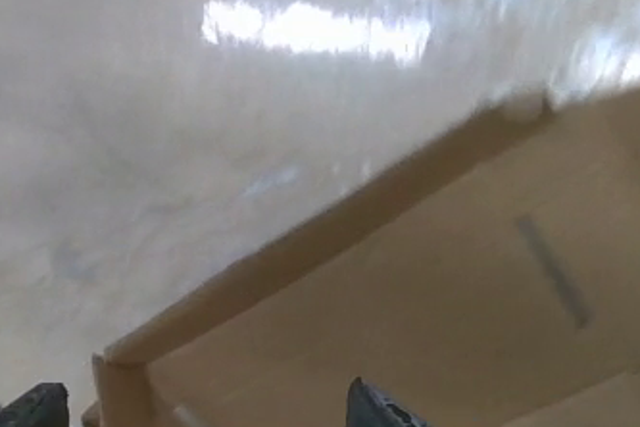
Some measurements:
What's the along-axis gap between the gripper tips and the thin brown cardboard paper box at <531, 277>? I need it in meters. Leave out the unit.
0.073
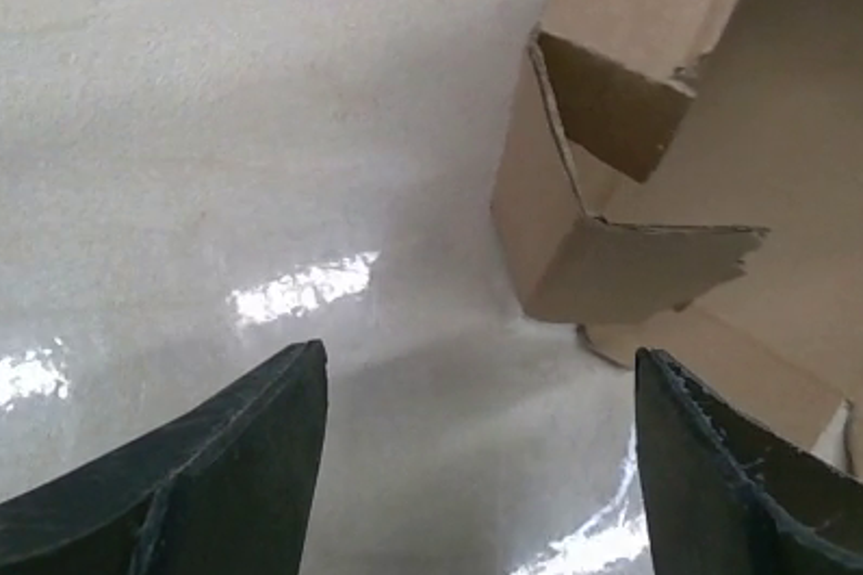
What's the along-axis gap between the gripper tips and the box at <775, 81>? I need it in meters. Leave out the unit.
0.105
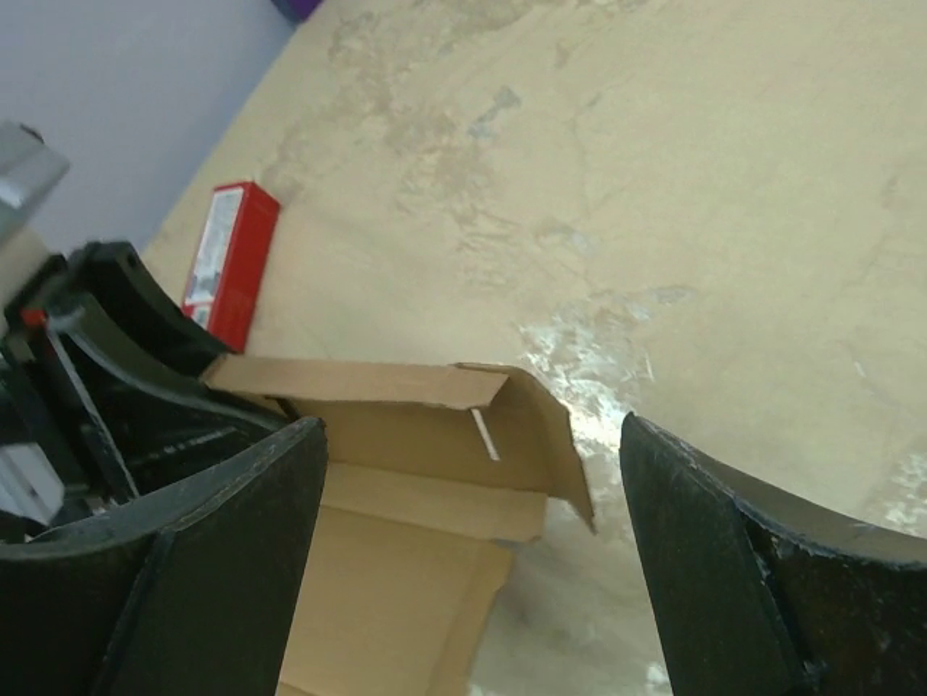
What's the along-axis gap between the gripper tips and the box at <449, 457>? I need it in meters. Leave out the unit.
0.047
